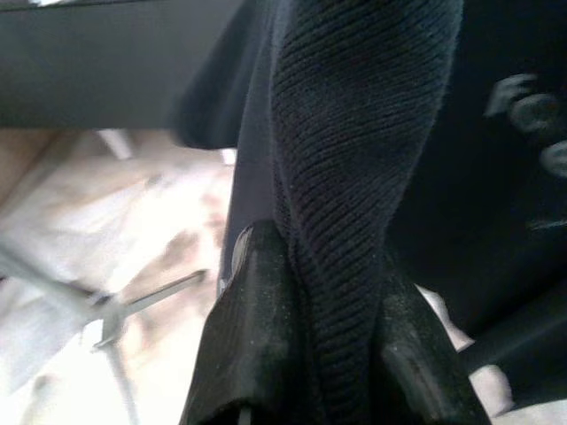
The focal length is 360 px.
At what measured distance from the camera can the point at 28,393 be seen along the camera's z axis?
77.2cm

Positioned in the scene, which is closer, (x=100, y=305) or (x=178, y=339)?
(x=100, y=305)

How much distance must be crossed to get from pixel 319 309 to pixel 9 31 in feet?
3.368

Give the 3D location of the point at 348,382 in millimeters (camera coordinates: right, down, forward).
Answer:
(10, 27, 56)

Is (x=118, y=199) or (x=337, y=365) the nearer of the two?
(x=337, y=365)

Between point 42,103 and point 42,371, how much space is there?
0.642m

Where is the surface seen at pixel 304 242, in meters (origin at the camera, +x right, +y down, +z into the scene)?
(0.003, 0.005, 0.062)

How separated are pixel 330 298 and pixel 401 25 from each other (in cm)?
4.4

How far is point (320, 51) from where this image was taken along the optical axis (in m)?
0.058

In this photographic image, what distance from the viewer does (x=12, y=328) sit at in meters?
0.860

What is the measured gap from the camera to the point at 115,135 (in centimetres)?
107.3

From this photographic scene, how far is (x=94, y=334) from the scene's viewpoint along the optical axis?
49.6 centimetres

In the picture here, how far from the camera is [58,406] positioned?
0.750 metres

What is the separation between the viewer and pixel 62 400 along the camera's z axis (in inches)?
29.73

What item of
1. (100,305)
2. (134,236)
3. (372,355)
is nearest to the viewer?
(372,355)

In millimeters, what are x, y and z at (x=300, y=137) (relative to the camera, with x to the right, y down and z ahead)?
(2, -12, 60)

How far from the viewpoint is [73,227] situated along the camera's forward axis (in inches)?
40.22

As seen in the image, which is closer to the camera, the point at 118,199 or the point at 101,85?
the point at 101,85

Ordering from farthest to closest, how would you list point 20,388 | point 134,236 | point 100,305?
point 134,236 > point 20,388 > point 100,305

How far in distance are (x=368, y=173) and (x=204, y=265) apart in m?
0.877

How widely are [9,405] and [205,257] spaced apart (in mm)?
510

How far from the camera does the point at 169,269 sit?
0.902m

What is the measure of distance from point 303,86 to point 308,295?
3.5 cm
